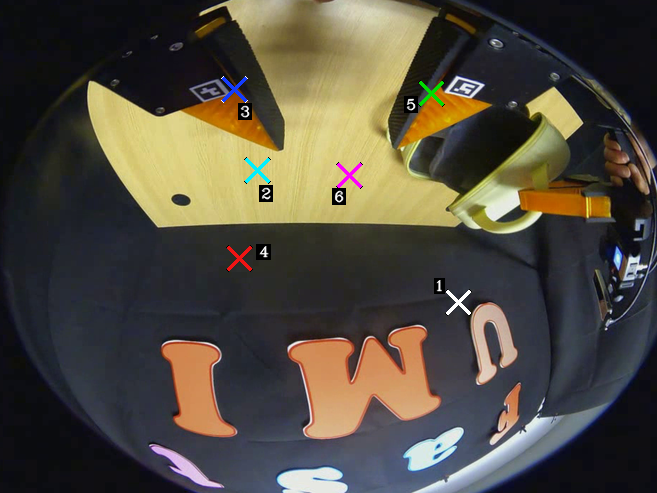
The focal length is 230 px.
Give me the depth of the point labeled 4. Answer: It's roughly 0.571m from the lens.
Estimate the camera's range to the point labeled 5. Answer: Approximately 0.074m.
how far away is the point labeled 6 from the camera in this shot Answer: It's 0.513m away.
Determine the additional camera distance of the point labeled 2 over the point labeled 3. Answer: Depth difference is 0.384m.
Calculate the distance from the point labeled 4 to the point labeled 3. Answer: 0.547m
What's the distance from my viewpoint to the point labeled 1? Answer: That's 0.613m.
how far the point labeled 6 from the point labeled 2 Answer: Straight line: 0.212m.
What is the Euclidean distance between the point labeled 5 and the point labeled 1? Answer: It comes to 0.705m.
